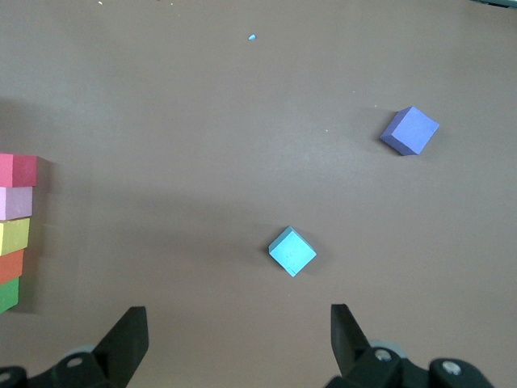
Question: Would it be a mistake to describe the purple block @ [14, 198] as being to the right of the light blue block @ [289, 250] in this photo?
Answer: yes

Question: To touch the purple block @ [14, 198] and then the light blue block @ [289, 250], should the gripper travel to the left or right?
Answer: right

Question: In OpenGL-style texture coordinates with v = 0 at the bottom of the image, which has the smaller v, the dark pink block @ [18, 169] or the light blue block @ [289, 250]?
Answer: the light blue block

